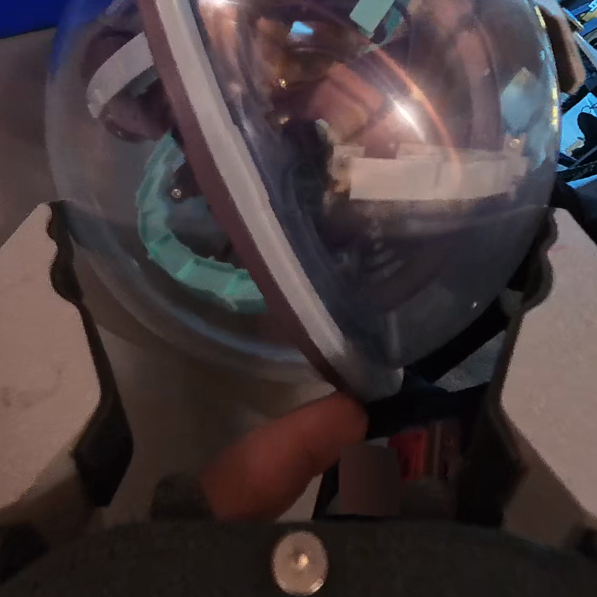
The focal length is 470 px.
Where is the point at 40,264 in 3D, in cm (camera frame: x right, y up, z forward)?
(-5.3, 0.8, 9.8)

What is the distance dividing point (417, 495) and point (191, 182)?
0.070m

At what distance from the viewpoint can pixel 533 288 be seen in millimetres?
98

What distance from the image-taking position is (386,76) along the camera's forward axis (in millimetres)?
94

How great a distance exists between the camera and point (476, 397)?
1.205 ft

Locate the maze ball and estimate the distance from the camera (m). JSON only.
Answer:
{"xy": [302, 119], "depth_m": 0.091}

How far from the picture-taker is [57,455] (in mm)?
68

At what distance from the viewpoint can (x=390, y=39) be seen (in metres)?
0.095

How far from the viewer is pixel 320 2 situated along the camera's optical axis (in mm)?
93

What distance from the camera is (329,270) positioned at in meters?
0.095

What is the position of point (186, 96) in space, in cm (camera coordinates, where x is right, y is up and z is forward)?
(-1.9, 3.6, 7.9)

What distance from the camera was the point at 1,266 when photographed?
98mm
